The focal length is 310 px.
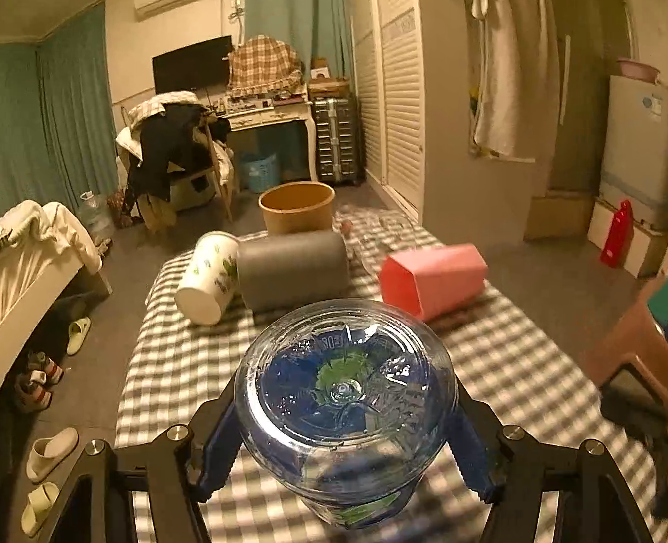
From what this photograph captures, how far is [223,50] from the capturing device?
195.9 cm

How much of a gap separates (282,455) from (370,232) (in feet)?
1.27

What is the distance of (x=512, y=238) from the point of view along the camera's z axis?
1.40 m

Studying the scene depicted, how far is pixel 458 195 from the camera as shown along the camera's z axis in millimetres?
1256

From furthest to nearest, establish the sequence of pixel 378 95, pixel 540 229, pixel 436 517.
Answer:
pixel 378 95 → pixel 540 229 → pixel 436 517

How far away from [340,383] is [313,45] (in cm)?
279.4

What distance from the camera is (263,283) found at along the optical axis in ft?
0.90

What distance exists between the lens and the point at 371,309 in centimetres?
11.0

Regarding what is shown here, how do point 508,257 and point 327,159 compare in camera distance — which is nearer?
point 508,257

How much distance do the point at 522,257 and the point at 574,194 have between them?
1.929ft

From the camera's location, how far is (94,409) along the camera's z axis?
0.74 m

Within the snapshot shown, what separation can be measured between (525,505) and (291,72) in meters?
2.67

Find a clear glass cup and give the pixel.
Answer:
(345, 400)

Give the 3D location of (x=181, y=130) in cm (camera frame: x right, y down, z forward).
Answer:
(-75.6, -70.8, 126.9)

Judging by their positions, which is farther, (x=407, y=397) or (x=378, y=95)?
(x=378, y=95)

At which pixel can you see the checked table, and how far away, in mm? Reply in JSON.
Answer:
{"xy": [505, 350], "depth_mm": 232}

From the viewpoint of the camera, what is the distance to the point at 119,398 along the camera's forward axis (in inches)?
31.10

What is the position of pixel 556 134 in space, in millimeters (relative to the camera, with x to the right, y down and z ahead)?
(1073, -700, 1095)

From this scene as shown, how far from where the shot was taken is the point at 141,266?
1588 mm
